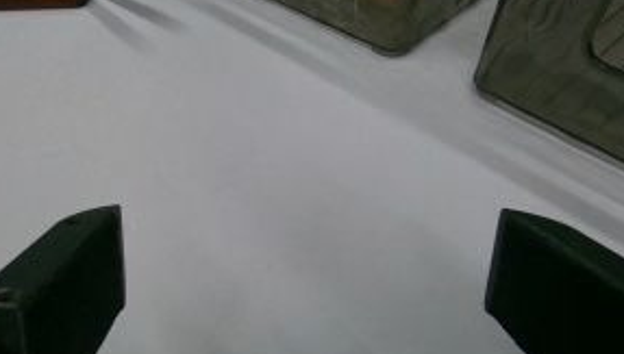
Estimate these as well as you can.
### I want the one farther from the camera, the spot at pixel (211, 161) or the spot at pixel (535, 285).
The more distant is the spot at pixel (211, 161).

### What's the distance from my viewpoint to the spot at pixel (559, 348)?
3.2 inches.

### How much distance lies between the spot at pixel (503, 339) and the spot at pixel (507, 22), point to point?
About 4.4 inches.

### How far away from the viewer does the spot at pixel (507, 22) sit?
Somewhere near 7.0 inches.

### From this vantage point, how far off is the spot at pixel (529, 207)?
I'd say 6.4 inches.

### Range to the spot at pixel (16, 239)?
6.0 inches.

